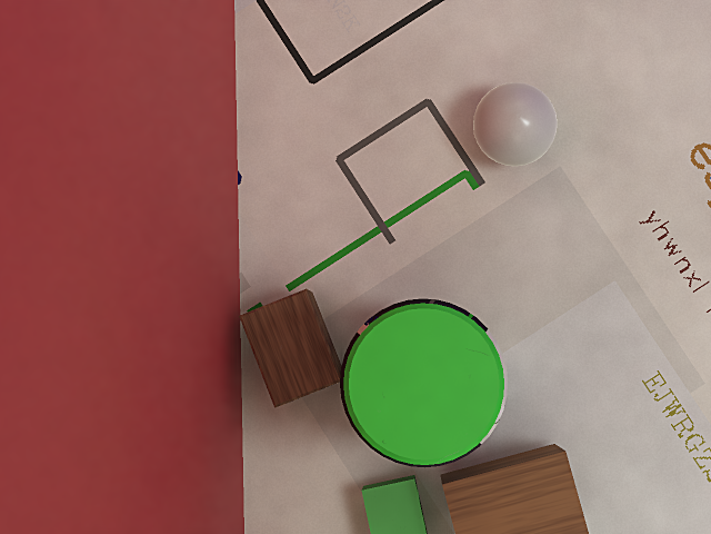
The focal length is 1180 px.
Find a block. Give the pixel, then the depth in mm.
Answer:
[292,347], 547 mm

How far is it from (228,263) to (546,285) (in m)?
0.155

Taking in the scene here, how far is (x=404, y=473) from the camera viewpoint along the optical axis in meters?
0.574

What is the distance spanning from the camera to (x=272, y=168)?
58.8 centimetres

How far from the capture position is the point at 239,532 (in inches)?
22.06

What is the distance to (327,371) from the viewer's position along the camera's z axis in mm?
545

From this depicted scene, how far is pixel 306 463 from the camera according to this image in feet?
1.892

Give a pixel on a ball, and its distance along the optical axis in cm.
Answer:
(514, 124), 54.4 cm

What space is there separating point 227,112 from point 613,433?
9.47 inches

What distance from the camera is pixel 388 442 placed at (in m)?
0.435

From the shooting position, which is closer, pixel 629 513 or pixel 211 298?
pixel 211 298

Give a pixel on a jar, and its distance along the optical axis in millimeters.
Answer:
(423,383), 436 millimeters

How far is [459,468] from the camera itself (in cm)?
57.3

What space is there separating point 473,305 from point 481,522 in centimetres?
10.8

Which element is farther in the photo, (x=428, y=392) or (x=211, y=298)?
(x=211, y=298)

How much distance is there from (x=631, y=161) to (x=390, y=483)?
19.5cm

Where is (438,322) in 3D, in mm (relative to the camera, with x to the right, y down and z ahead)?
(31, 20, 437)

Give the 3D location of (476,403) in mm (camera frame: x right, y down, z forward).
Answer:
(44, 50, 434)

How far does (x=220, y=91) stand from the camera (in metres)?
0.543

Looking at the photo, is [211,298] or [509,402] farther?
[509,402]
